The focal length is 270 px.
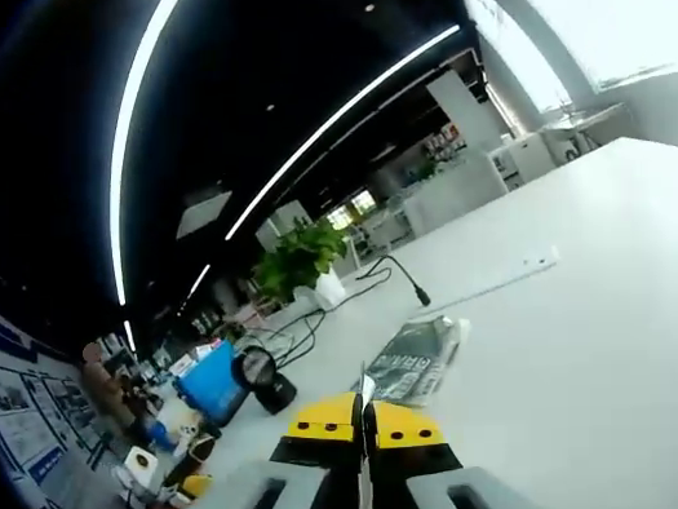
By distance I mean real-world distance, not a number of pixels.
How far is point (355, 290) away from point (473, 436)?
77.4cm

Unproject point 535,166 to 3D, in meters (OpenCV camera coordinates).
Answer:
(1.865, -0.899, 2.056)

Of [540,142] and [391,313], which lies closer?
[391,313]

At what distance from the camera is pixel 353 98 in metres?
3.578

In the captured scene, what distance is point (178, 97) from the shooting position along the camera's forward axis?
1841 mm

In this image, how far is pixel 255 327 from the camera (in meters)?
1.432

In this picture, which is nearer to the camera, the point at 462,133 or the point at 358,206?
the point at 462,133

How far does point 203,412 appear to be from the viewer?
628mm

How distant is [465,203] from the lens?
96.3cm

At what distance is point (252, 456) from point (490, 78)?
6312 millimetres

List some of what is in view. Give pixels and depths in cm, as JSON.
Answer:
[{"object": "thin black stalk", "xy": [422, 296], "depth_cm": 48.3}, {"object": "potted plant", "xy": [302, 257], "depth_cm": 90.1}]

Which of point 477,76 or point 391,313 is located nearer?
point 391,313

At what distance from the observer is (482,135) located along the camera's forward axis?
4223 mm

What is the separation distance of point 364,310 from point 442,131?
5.498 metres

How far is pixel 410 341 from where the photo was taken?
1.242 feet

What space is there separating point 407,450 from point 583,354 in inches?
8.80

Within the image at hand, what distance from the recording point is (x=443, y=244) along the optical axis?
0.768 m

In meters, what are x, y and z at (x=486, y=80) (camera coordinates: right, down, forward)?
(2.928, -3.753, 4.298)
